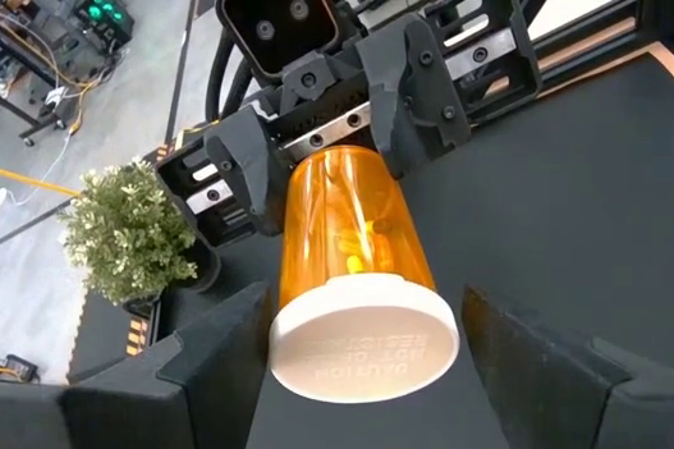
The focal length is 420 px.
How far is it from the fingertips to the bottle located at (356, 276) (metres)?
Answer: 0.023 metres.
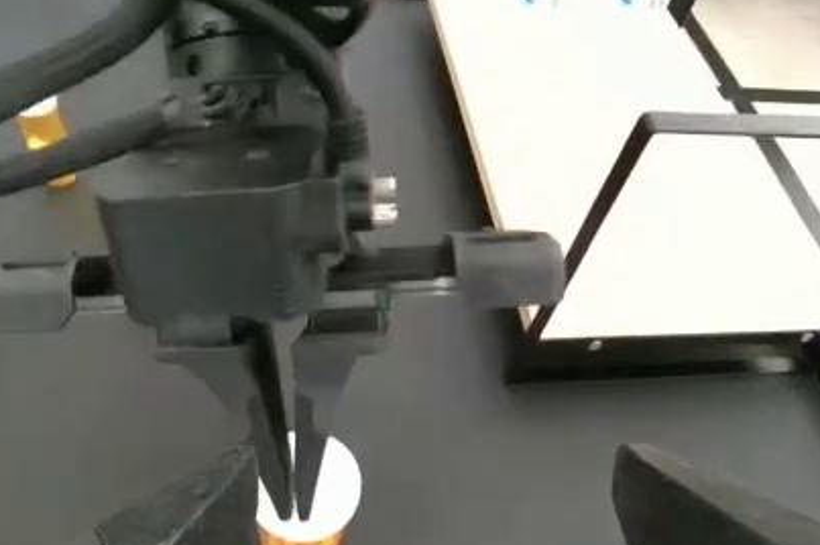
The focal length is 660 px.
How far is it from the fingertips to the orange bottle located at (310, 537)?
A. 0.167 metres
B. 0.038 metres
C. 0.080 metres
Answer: A
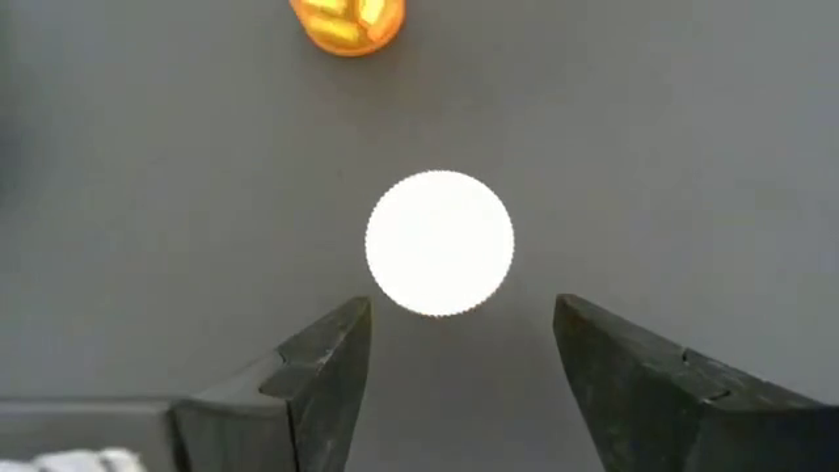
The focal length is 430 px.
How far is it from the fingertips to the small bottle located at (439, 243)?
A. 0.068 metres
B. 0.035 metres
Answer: B
